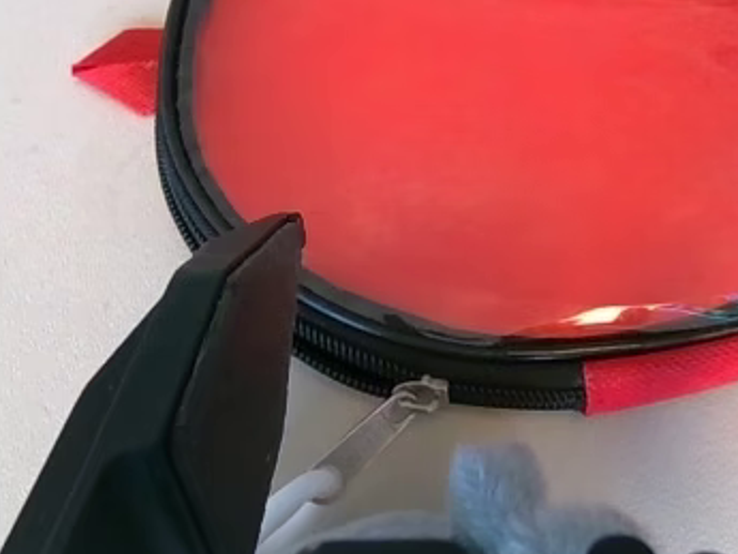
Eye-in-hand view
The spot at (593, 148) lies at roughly 20.1 cm from the camera.
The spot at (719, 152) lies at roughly 19.6 cm from the camera.
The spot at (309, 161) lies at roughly 21.1 cm from the camera.
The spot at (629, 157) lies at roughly 19.9 cm from the camera.
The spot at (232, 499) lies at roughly 9.7 cm from the camera.
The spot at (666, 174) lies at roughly 19.6 cm from the camera.
